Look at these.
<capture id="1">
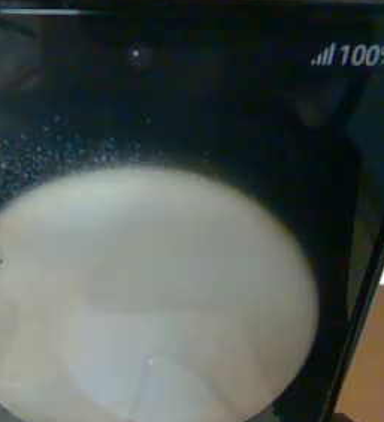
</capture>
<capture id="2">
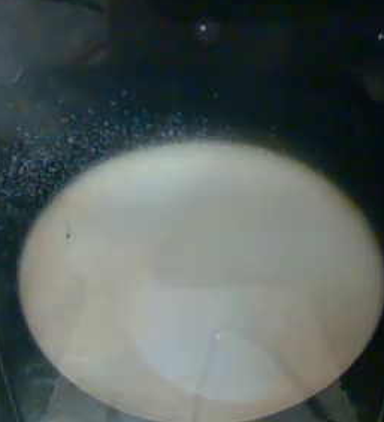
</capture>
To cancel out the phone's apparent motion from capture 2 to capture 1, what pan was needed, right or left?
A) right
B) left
B)
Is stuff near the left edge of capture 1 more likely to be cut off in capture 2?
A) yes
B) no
B)
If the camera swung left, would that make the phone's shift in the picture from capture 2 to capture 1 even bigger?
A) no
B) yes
A)
